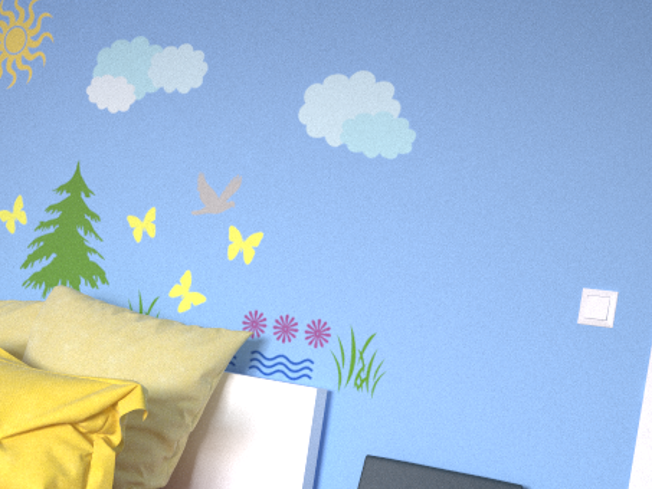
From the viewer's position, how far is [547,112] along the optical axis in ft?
9.82

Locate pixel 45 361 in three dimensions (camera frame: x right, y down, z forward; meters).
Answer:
(-0.70, 0.29, 3.15)

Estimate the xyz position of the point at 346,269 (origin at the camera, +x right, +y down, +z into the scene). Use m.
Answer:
(0.05, 0.06, 3.20)

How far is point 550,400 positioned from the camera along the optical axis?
2892mm

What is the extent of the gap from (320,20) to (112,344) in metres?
0.98

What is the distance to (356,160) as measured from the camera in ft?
10.6

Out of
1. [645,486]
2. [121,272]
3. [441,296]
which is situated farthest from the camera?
[121,272]

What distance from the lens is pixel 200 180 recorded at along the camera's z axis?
11.4 ft

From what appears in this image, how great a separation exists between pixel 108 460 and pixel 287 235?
818mm

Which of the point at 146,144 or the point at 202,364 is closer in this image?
the point at 202,364

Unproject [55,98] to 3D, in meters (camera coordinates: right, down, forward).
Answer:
(-0.80, -0.43, 3.77)

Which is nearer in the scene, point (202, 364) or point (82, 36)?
point (202, 364)

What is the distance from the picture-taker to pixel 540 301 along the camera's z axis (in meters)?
2.94

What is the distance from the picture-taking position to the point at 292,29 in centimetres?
338

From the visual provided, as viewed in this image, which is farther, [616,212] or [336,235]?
[336,235]

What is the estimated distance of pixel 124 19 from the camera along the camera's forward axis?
3673mm

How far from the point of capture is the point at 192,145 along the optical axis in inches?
138

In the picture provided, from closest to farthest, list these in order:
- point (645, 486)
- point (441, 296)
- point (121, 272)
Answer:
point (645, 486)
point (441, 296)
point (121, 272)

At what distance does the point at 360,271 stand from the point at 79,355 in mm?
727

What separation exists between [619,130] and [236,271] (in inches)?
41.1

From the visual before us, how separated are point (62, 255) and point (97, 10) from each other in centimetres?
71

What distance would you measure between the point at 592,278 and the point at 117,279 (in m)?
1.36

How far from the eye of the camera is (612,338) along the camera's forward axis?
9.33ft
